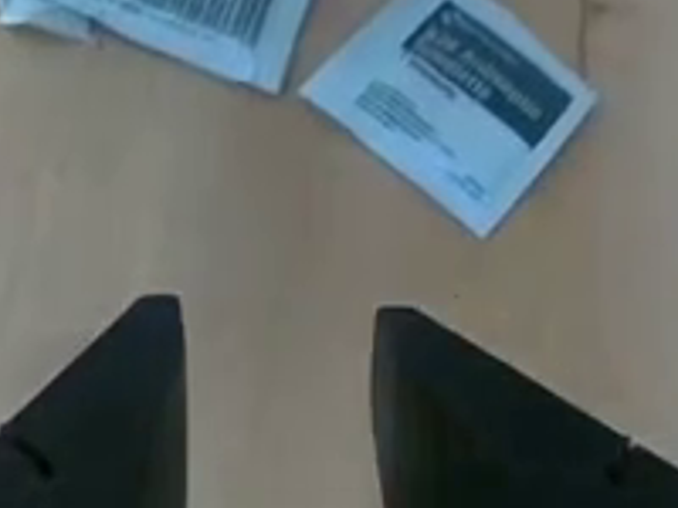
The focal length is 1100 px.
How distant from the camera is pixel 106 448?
74 mm

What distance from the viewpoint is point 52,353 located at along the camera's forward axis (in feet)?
0.607

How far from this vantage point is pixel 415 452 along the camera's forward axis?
0.308ft

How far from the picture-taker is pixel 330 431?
0.196 m

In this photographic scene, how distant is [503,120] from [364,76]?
0.032m

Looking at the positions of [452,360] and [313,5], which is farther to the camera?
[313,5]

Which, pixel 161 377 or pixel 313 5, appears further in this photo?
pixel 313 5

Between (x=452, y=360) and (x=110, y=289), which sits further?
(x=110, y=289)

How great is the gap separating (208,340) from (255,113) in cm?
5.3

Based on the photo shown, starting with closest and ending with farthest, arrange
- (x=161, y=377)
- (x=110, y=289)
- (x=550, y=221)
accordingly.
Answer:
(x=161, y=377) → (x=110, y=289) → (x=550, y=221)

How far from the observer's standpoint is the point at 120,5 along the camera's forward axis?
0.737 ft

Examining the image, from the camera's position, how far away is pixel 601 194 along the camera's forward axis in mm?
243

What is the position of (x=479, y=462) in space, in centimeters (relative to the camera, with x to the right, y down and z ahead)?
(0.9, 1.4, 8.0)

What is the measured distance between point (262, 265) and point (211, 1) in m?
0.064

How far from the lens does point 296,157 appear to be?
222 mm

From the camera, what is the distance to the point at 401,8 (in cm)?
25.0

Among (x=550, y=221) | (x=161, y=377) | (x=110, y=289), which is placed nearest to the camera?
(x=161, y=377)

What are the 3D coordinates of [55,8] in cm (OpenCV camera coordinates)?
(-5.9, -5.1, 21.9)

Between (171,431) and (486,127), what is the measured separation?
0.171m

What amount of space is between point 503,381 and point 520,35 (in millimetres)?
179

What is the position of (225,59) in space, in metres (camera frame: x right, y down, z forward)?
(-0.024, -0.041, 0.227)

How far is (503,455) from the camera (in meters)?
0.077

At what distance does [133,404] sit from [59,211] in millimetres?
124
